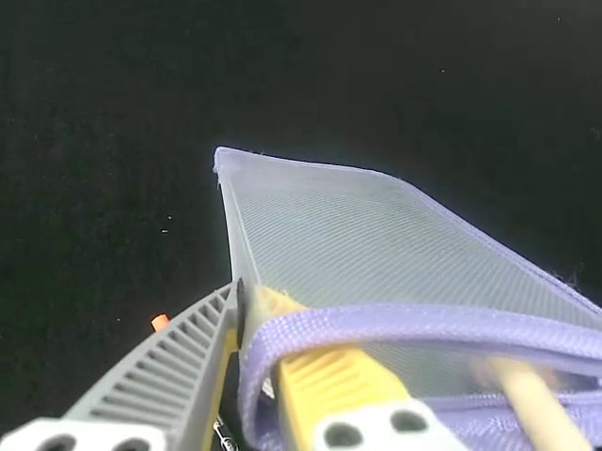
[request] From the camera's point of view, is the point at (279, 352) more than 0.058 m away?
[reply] Yes
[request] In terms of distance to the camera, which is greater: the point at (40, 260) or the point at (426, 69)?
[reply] The point at (426, 69)
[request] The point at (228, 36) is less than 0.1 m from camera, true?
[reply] No
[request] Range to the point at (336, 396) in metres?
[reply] 0.083 m
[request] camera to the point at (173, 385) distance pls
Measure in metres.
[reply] 0.087 m
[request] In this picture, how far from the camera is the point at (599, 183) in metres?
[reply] 0.328 m
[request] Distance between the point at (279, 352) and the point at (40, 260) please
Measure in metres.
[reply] 0.217 m
